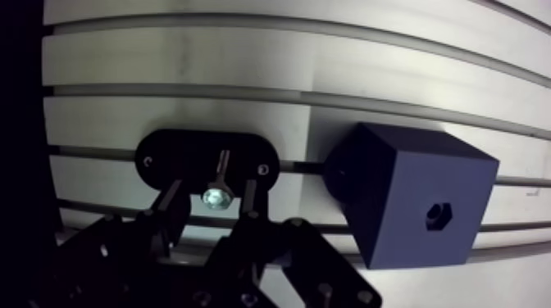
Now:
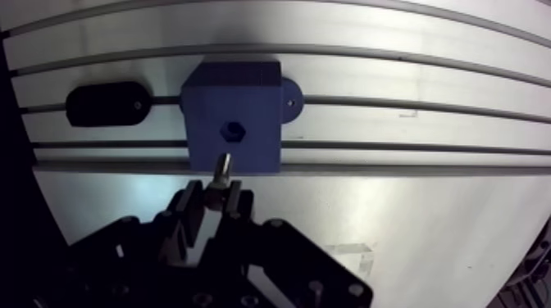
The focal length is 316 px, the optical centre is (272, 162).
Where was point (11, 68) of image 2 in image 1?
[45, 82]
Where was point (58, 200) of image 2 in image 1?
hidden
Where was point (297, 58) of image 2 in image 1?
[459, 129]
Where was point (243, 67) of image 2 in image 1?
[422, 134]
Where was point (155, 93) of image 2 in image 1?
[287, 156]
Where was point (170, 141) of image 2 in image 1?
hidden
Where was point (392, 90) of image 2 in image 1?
[525, 168]
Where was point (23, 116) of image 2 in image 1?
[51, 159]
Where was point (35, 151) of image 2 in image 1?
[62, 211]
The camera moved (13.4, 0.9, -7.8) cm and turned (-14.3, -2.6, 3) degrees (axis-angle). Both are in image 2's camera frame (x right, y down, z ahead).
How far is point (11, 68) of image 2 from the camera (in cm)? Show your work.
In image 1: (45, 82)
Lens distortion: too large to triangulate
Depth ≈ 26.6 cm
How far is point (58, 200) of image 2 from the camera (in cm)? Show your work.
In image 1: hidden, so can't triangulate
Depth ≈ 35.5 cm
